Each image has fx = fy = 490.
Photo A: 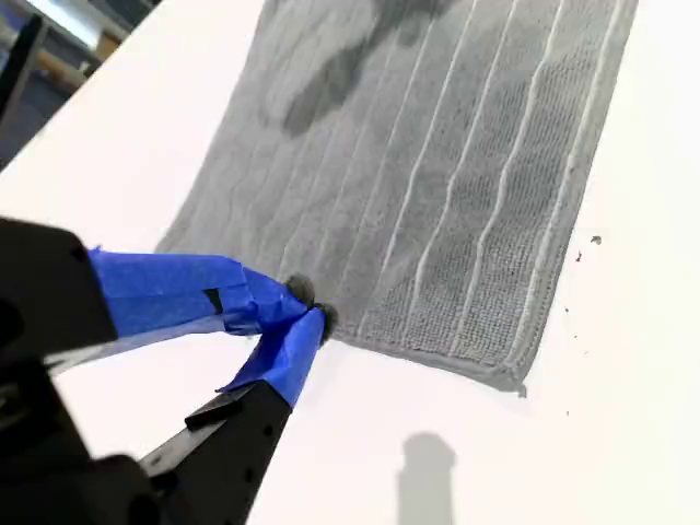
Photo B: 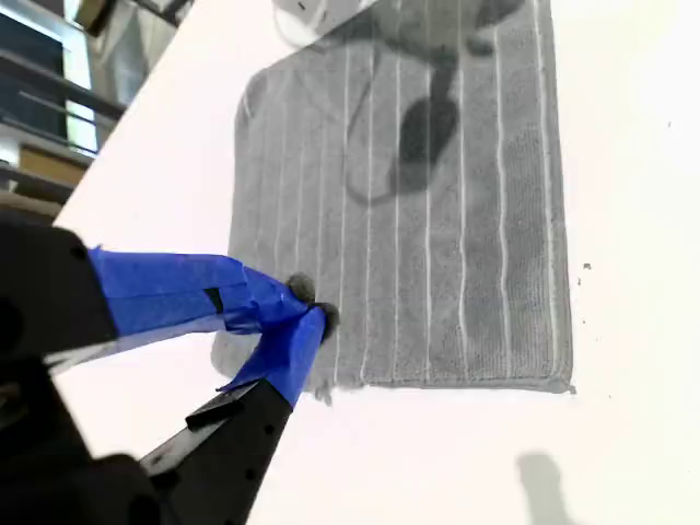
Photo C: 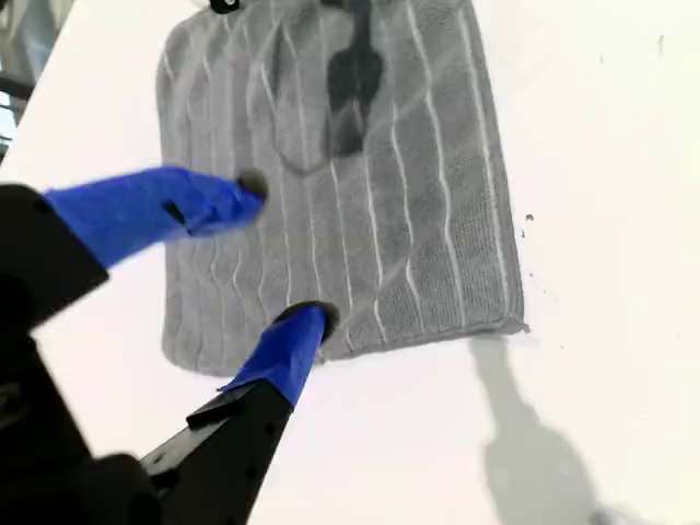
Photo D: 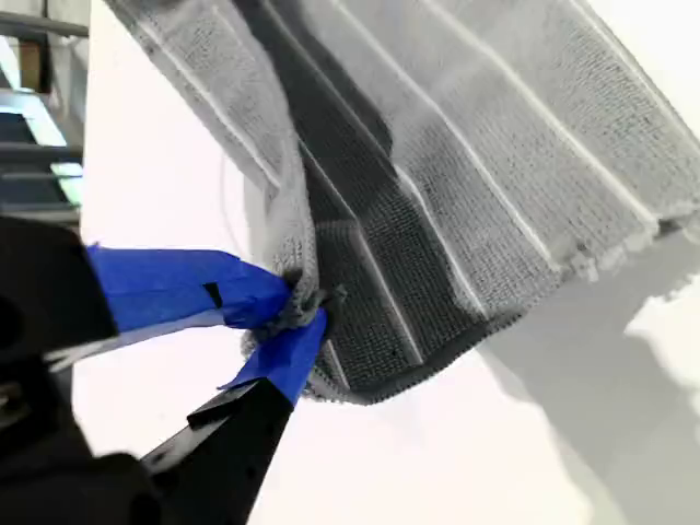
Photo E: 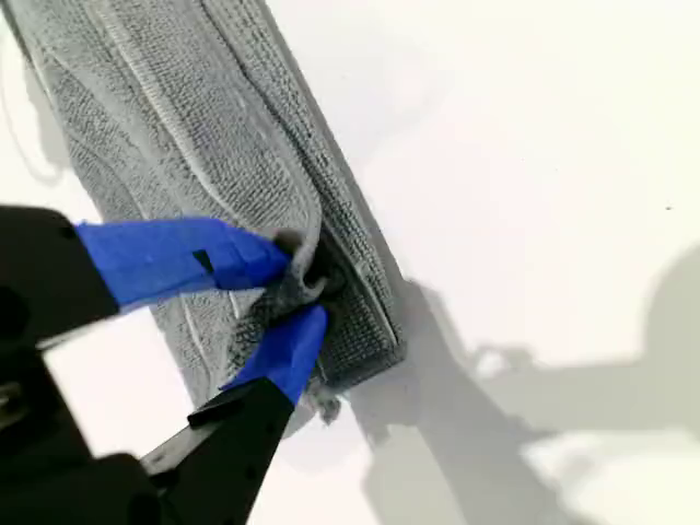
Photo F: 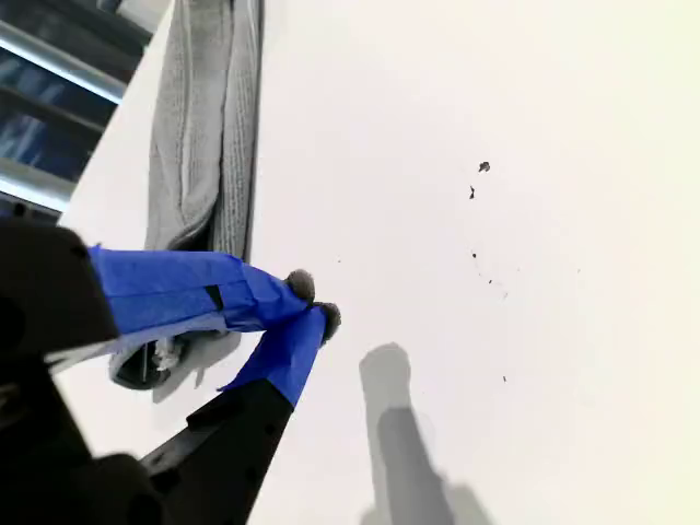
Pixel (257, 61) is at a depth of 30.5 centimeters.
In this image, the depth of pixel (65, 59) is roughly 256.0 centimeters.
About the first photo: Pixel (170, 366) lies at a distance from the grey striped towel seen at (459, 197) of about 20.8 centimeters.
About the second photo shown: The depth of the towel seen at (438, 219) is 30.8 centimeters.
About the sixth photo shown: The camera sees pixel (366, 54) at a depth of 21.0 centimeters.
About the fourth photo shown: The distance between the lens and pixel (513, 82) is 16.3 centimeters.
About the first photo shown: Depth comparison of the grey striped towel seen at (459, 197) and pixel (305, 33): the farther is pixel (305, 33).
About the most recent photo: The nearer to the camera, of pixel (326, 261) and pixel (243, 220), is pixel (326, 261).
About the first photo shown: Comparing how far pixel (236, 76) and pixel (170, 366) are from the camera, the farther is pixel (236, 76).
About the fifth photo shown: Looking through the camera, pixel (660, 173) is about 11.1 centimeters away.
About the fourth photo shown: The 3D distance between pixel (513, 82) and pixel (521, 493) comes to 16.1 centimeters.
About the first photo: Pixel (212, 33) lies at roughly 45.2 centimeters from the camera.
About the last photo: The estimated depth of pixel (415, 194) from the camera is 16.0 centimeters.
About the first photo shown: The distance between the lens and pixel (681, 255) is 15.6 centimeters.
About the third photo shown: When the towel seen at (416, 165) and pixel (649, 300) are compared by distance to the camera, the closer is pixel (649, 300).
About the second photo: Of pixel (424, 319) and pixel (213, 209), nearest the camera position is pixel (424, 319).
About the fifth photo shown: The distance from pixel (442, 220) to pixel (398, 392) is 6.2 centimeters.
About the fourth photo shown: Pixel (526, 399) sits 19.7 centimeters from the camera.
